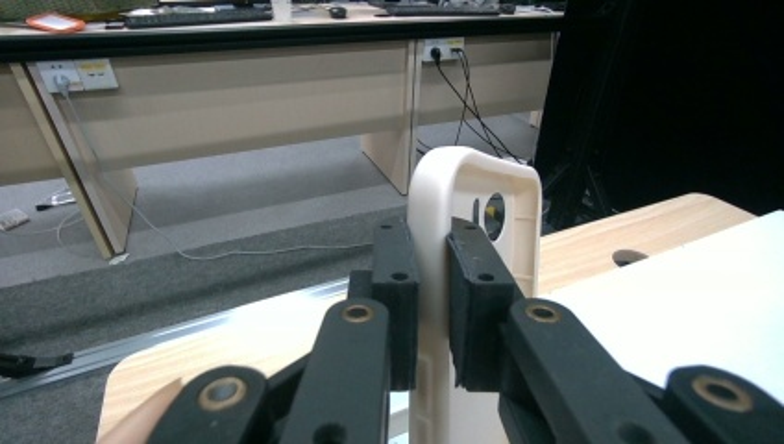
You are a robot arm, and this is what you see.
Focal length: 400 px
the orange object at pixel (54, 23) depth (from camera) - 1092 mm
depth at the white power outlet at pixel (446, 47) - 1512 mm
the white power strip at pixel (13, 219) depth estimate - 1610 mm
